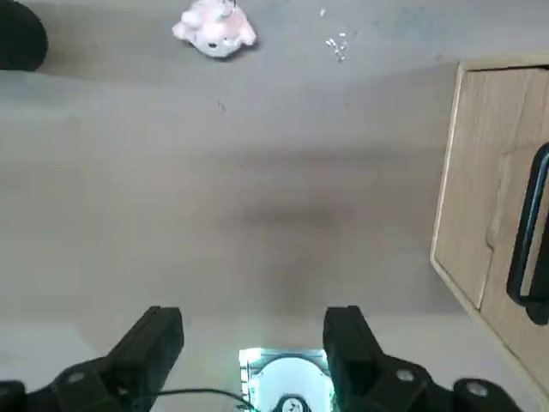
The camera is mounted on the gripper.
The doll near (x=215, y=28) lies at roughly 40.9 centimetres from the camera.
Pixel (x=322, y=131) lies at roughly 53.0 centimetres from the camera.
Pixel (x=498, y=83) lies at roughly 40.1 centimetres from the camera.
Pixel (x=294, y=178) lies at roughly 55.7 centimetres from the camera.
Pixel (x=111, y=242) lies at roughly 60.8 centimetres from the camera.
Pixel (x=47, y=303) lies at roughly 65.6 centimetres from the camera.
